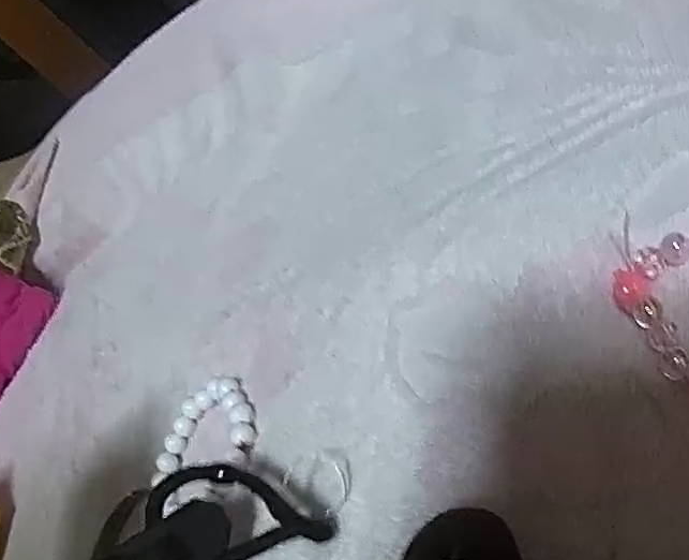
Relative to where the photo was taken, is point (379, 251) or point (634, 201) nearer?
point (634, 201)

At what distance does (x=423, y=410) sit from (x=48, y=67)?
988 millimetres

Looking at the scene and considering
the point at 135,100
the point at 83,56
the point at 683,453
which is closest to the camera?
the point at 683,453

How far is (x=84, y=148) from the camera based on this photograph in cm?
68.7

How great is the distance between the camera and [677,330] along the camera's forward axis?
5.69 inches

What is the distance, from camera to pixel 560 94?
0.781ft

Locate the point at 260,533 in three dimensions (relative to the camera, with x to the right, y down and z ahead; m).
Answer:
(-0.030, 0.082, 0.207)

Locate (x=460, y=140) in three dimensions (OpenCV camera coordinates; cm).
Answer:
(4.5, -5.8, 26.3)

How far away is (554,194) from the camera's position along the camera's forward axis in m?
0.20

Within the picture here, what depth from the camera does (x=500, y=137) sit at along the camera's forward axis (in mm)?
244

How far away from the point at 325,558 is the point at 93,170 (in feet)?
1.92

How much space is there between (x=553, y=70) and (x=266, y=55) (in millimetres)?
313

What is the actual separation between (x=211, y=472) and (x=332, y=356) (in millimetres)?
63

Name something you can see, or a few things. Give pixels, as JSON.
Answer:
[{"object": "thick dark ring-shaped band", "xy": [466, 554]}]

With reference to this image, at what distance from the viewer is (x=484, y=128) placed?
257 mm

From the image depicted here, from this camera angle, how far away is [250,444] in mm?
237

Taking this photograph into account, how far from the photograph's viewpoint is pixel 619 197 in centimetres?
18.3

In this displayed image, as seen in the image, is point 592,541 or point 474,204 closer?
point 592,541
